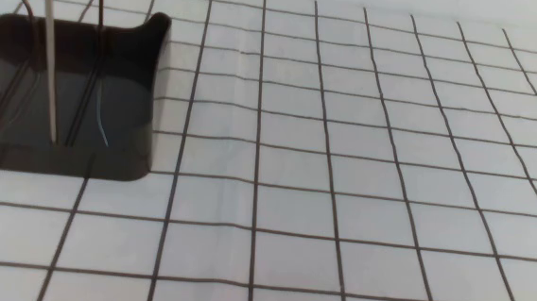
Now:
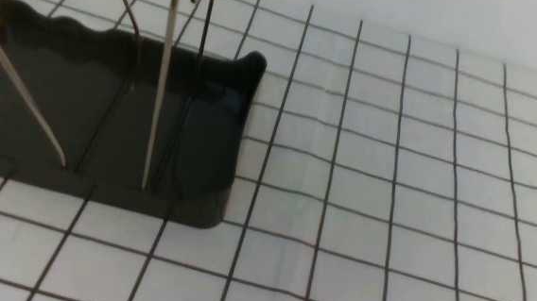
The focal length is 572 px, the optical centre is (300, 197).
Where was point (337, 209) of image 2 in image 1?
[272, 148]
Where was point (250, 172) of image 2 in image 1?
[173, 126]
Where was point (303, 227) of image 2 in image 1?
[238, 167]
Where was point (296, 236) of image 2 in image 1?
[232, 175]
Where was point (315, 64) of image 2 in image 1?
[225, 32]
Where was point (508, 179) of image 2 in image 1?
[436, 105]
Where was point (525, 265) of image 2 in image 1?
[469, 173]
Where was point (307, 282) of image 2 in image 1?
[252, 214]
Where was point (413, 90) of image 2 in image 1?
[328, 43]
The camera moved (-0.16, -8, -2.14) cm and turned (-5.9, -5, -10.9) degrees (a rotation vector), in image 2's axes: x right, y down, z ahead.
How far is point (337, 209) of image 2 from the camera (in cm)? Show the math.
In image 1: (272, 148)
Lens distortion: small
With the camera's turn undone = (272, 148) rotated by (5.9, 5, 10.9) degrees = (337, 88)
Disparity in y = 88 - 209 = -121 px
Pixels from centre = 88 - 197 = -109 px
Depth = (focal length * move down - pixels from centre * move ahead) / disparity = (572 * (-8) - (-109) * (-2.14)) / (-121) = (-4576 - 233.26) / (-121) = -4809.26 / (-121) = 39.7 cm
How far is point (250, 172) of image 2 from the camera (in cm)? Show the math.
In image 1: (173, 126)
Lens distortion: small
With the camera's turn undone = (173, 126) rotated by (5.9, 5, 10.9) degrees = (244, 49)
Disparity in y = 49 - 172 = -123 px
Pixels from centre = 49 - 197 = -148 px
Depth = (focal length * move down - pixels from centre * move ahead) / disparity = (572 * (-8) - (-148) * (-2.14)) / (-123) = (-4576 - 316.72) / (-123) = -4892.72 / (-123) = 39.8 cm
